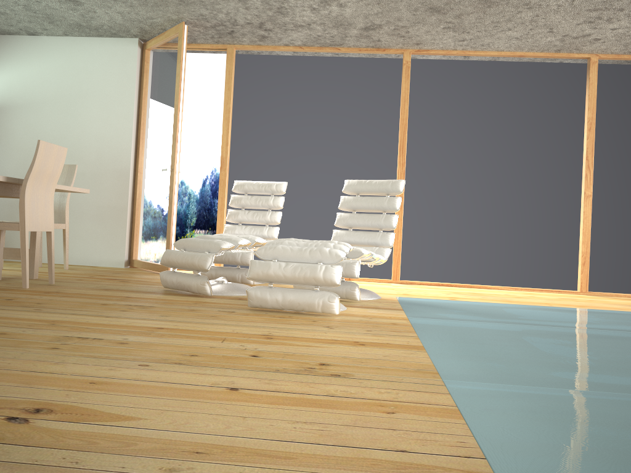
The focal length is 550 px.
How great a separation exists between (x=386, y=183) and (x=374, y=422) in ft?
10.9

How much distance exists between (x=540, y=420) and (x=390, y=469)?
0.60m

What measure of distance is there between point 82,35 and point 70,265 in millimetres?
2451

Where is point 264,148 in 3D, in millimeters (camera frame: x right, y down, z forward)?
(-549, -769, 5830)

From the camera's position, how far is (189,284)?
3.78 metres

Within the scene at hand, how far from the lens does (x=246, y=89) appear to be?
5.86 m

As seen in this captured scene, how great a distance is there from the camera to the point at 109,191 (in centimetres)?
580

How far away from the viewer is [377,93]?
574 cm

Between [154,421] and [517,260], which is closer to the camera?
[154,421]

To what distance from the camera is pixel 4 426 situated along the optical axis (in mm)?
1268

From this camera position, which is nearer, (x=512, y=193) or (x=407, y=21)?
(x=407, y=21)

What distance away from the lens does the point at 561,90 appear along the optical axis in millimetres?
5589

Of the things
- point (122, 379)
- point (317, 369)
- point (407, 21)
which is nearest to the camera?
point (122, 379)

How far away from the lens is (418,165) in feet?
18.7

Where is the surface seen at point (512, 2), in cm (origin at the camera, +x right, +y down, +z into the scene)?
(161, -178, 447)

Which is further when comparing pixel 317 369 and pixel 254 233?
pixel 254 233

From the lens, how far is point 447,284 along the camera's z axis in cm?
561

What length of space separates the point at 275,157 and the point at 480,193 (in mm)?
2177

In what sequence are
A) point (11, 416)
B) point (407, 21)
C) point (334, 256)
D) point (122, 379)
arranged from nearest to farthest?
point (11, 416), point (122, 379), point (334, 256), point (407, 21)

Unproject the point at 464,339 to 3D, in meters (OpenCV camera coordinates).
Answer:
(0.74, 0.59, 2.70)

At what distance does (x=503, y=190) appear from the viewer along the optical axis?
221 inches

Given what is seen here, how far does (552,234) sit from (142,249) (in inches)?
166

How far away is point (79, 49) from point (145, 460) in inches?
225
